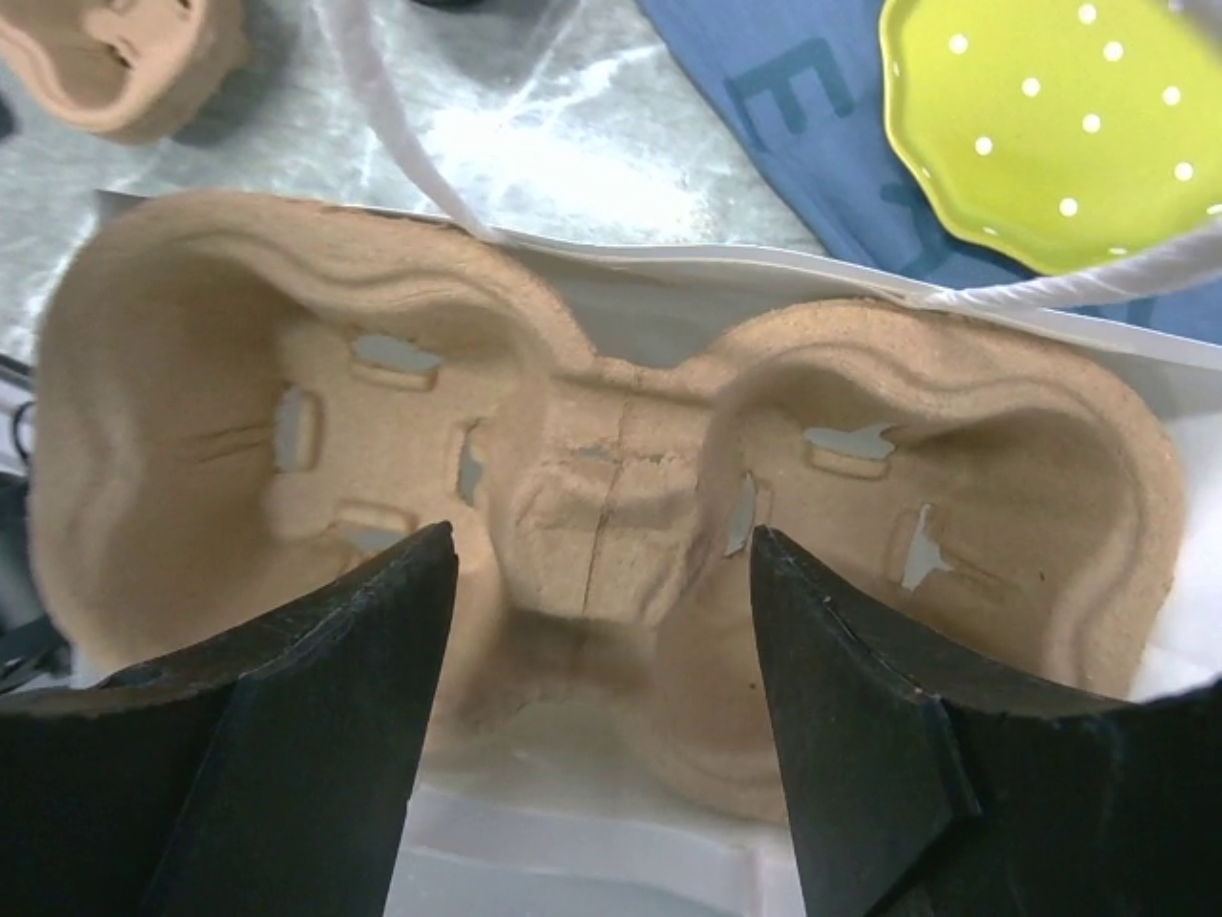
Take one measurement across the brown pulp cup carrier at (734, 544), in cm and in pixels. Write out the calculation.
Actual size ≈ 21.1 cm
Opposite edges: (39, 422), (1154, 618)
Apparent size = √((1154 − 39)² + (618 − 422)²) = 1132 px
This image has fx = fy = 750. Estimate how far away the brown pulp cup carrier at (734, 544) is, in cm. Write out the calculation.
Distance from the camera = focal length × actual size ÷ apparent size = 750 × 21.1 ÷ 1132 = 14.0 cm
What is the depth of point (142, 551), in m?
0.148
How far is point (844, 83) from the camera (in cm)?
35.6
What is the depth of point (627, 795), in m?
0.154
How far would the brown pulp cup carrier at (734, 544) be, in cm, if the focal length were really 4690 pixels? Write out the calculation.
Distance from the camera = focal length × actual size ÷ apparent size = 4690 × 21.1 ÷ 1132 = 87.4 cm
